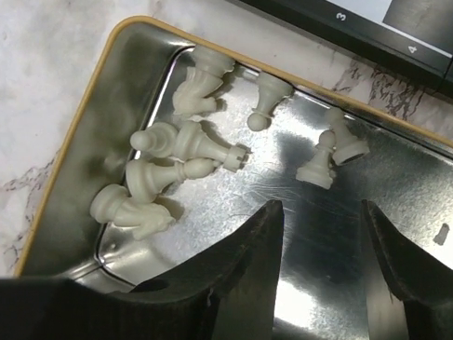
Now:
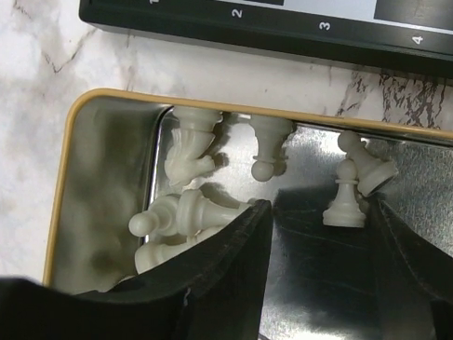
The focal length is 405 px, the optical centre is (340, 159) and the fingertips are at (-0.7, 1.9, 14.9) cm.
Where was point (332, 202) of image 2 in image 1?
[307, 162]
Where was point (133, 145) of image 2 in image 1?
[147, 71]
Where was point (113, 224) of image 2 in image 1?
[112, 135]
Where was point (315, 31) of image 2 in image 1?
[332, 18]
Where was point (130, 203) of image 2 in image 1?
[131, 120]
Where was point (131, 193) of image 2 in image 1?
[134, 111]
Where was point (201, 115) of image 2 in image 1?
[217, 61]
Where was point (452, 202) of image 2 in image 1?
[405, 188]
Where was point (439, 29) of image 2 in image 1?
[431, 45]
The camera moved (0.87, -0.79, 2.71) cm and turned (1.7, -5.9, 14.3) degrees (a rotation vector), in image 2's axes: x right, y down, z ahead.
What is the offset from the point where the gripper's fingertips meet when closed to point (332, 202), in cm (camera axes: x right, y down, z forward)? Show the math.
In image 1: (307, 162)
Lens distortion: small
Corrected for the turn = (307, 162) rotated by (-1.7, 5.9, -14.3) degrees = (352, 177)
Parallax in y = 177 − 202 = -25 px
Pixels from centre = 177 − 159 = 18 px
Depth = (focal length × move down − pixels from centre × move ahead) / parallax = (405 × (-0.79) − 18 × 2.71) / (-25) = (-319.95 − 48.78) / (-25) = -368.73 / (-25) = 14.7 cm
Right of the camera = (x − centre x) × depth / focal length = (332 − 340) × 14.7 / 405 = -0.3 cm
Down from the camera = (y − centre y) × depth / focal length = (202 − 159) × 14.7 / 405 = 1.6 cm
From the fingertips = (right, down, depth) − fingertips = (-0.3, 1.6, 14.7) − (-0.7, 1.9, 14.9) = (0.4, -0.3, -0.2) cm
Between the fingers? yes
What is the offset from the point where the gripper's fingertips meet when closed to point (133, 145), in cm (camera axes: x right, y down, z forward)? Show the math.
In image 1: (147, 71)
Lens distortion: small
Corrected for the turn = (147, 71) rotated by (-1.7, 5.9, -14.3) degrees = (183, 130)
Parallax in x = 183 − 133 = 50 px
Pixels from centre = 183 − 340 = -157 px
Depth = (focal length × move right − pixels from centre × move ahead) / parallax = (405 × 0.87 − (-157) × 2.71) / 50 = (352.35 − (-425.47)) / 50 = 777.82 / 50 = 15.6 cm
Right of the camera = (x − centre x) × depth / focal length = (133 − 340) × 15.6 / 405 = -8.0 cm
Down from the camera = (y − centre y) × depth / focal length = (145 − 159) × 15.6 / 405 = -0.5 cm
From the fingertips = (right, down, depth) − fingertips = (-8.0, -0.5, 15.6) − (-0.7, 1.9, 14.9) = (-7.3, -2.4, 0.7) cm
Between the fingers? no
